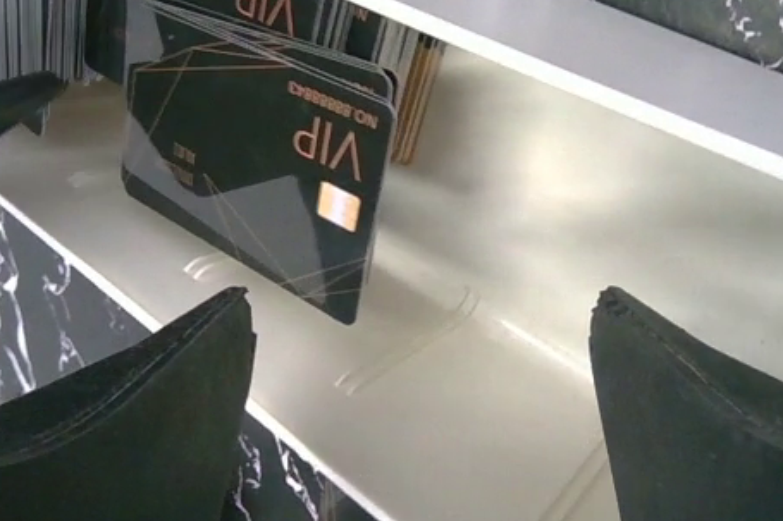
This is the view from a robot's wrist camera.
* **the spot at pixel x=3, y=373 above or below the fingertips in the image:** below
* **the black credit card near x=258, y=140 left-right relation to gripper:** left
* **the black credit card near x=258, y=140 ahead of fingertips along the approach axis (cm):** 4
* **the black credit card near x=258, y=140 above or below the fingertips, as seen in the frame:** above
